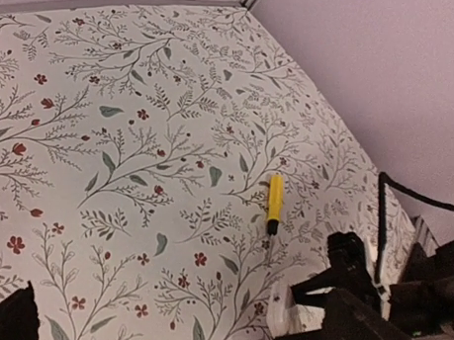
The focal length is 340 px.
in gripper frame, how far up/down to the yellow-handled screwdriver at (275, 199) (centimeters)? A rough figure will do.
down 18 cm

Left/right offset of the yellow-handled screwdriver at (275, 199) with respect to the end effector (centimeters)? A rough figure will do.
right 13 cm

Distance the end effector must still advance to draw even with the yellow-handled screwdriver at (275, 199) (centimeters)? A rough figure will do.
31 cm

